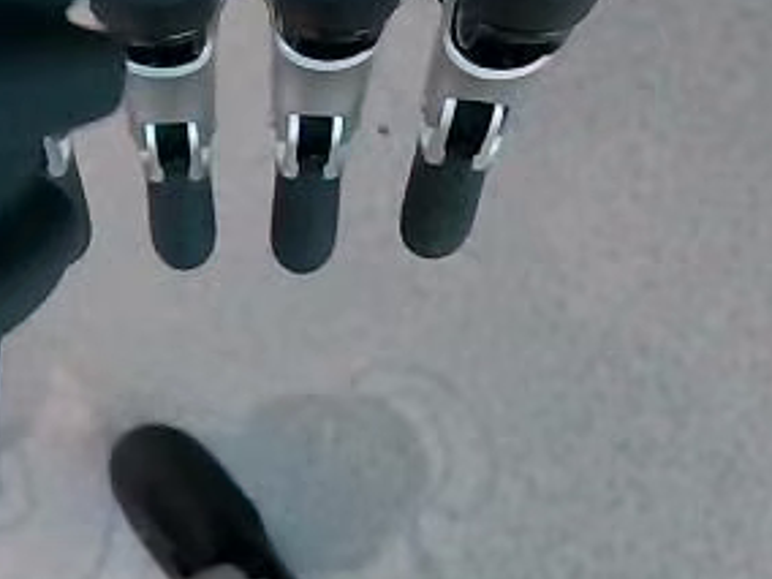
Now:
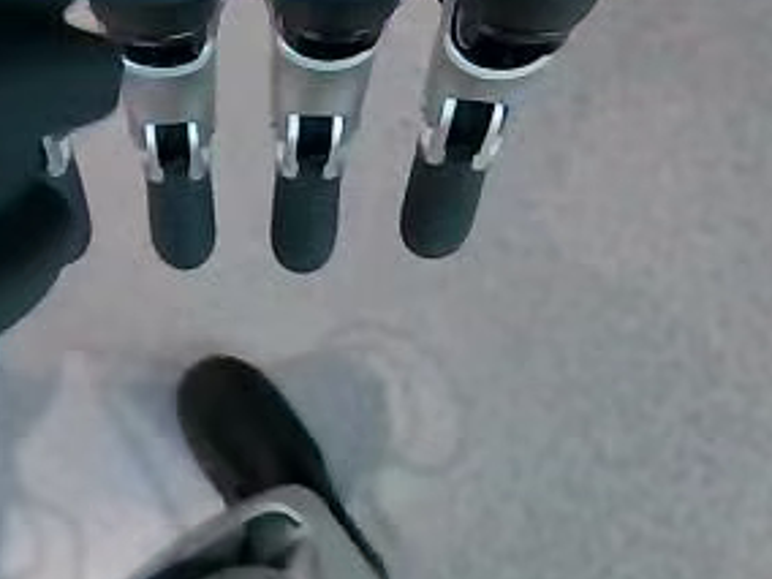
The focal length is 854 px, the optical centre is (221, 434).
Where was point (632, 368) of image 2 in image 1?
[555, 401]
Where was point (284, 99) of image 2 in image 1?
on the gripper
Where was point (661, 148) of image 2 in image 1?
[561, 185]
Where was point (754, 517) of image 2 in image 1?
[693, 540]
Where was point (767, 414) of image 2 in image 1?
[694, 436]
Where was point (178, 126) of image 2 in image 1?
on the gripper
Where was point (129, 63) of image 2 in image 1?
on the gripper
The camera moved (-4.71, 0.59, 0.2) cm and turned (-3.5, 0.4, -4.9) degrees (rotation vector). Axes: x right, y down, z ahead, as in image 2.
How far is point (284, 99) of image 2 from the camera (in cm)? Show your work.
Same point in image 1: it moves with the camera, so can't triangulate
Depth by eye ≈ 17.0 cm
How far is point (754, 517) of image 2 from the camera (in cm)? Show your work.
Same point in image 1: (693, 540)
Lens distortion: small
With the camera's turn undone = (693, 540) rotated by (3.5, -0.4, 4.9) degrees = (674, 526)
Shift in x = 674 - 754 = -80 px
Pixels from centre = 674 - 221 = 453 px
Depth = (focal length × move right - pixels from centre × move ahead) / shift = (854 × (-4.71) - 453 × 0.2) / (-80) = (-4022.34 - 90.6) / (-80) = -4112.94 / (-80) = 51.4 cm
